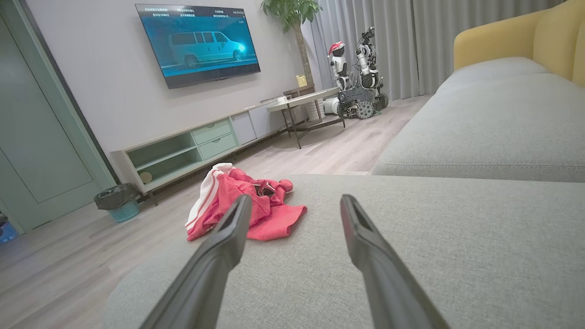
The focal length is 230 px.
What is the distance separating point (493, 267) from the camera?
20.1cm

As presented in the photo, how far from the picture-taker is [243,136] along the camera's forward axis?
2403 millimetres

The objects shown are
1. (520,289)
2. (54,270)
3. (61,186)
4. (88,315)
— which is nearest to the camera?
(520,289)

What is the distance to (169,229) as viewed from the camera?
136.8 centimetres

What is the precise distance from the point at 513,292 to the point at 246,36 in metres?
3.17

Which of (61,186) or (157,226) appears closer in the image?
(157,226)

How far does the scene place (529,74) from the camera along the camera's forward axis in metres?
1.00

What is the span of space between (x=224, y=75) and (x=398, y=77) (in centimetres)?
243.9

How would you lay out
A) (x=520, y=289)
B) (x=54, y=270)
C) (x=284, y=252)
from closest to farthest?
(x=520, y=289) → (x=284, y=252) → (x=54, y=270)

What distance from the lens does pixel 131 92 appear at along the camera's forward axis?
1.90 metres

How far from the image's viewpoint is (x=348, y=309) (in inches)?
8.32

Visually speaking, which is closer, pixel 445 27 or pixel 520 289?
pixel 520 289

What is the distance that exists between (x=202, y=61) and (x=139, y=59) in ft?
1.91

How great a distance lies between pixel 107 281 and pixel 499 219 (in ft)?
4.70

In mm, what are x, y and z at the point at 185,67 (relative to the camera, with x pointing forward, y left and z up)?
(2175, 1047, 1125)

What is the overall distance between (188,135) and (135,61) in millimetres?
767

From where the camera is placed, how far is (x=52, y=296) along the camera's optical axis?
1030 millimetres

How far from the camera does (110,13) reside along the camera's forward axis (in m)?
1.74

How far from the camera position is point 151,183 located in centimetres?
183.6

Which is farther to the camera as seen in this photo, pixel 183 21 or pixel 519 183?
pixel 183 21

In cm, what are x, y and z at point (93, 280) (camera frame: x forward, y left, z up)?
(107.2, 98.5, -48.0)

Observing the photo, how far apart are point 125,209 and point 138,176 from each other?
0.27 m

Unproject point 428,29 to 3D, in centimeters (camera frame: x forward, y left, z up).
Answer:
(279.9, -172.1, 196.5)
